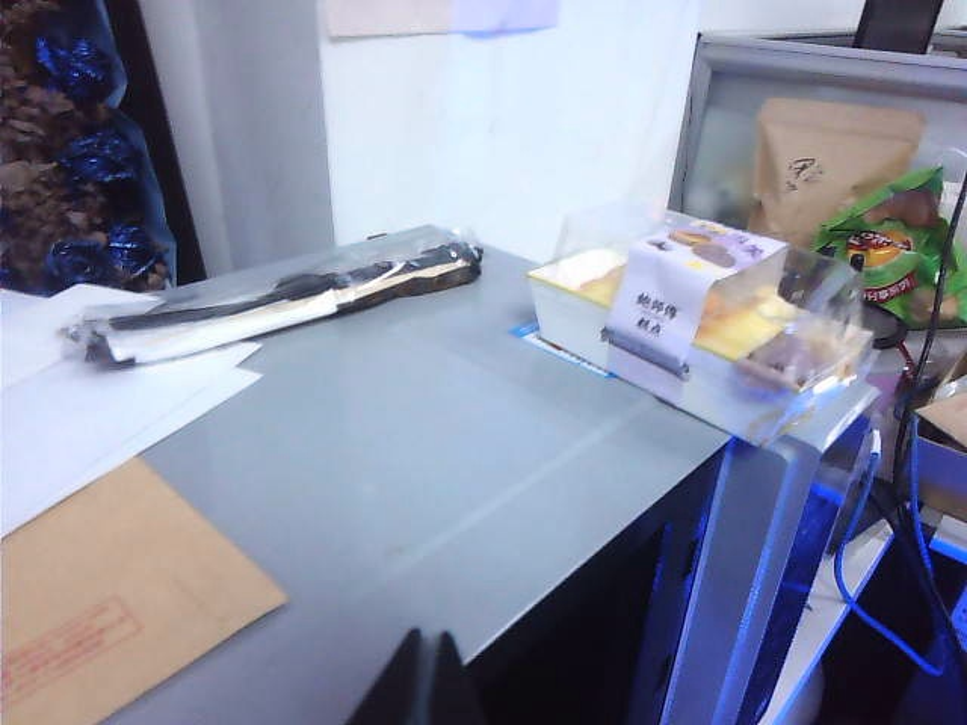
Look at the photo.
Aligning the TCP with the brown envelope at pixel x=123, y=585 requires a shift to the left.
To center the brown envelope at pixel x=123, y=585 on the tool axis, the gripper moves 9.7 cm left and 7.0 cm down.
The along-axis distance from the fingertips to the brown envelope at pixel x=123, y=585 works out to 7.4 cm.
